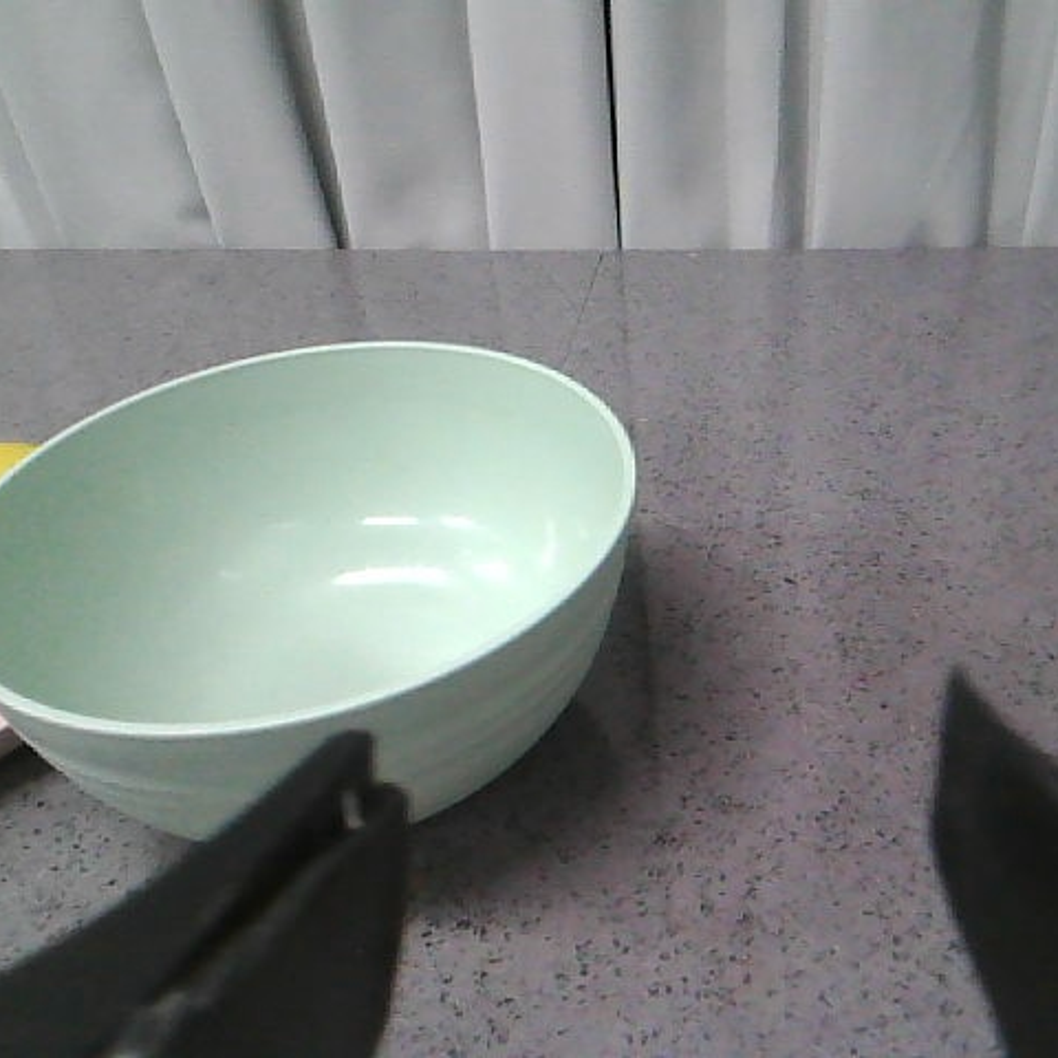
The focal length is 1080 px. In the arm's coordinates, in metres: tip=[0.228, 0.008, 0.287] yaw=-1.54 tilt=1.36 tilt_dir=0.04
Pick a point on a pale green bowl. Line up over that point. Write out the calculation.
Pale green bowl: pixel (287, 549)
Going straight down, the gripper lands: below the picture
Error right in the picture ≈ -0.145 m
Error up in the picture ≈ 0.253 m
Picture right, in the arm's axes = (cos(yaw), sin(yaw)) = (cos(-1.54), sin(-1.54)) = (0.031, -1.000)
Picture up, in the arm's axes = (-sin(yaw), cos(yaw)) = (1.000, 0.031)
Move = error right × picture right + error up × picture up = -0.145 × (0.031, -1.000) + 0.253 × (1.000, 0.031) = (0.249, 0.153) m
Goal = tip + move = (0.228, 0.008) + (0.249, 0.153) = (0.477, 0.161) m
Length of the move = √(0.249² + 0.153²) = 0.292 m
Lined up already (within 0.02 m)? 0.292 ≥ 0.02, so no
